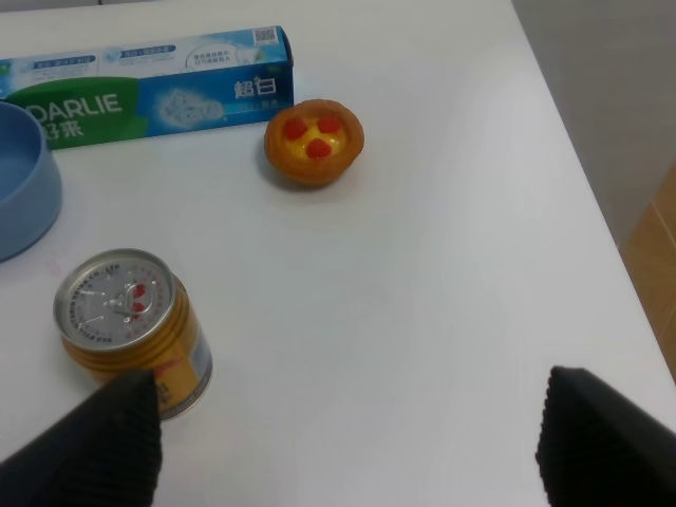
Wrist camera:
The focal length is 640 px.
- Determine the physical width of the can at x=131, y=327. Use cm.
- About 6.3 centimeters.
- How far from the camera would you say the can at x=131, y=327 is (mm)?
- About 319 millimeters.
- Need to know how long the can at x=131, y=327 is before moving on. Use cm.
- About 10.0 centimeters.
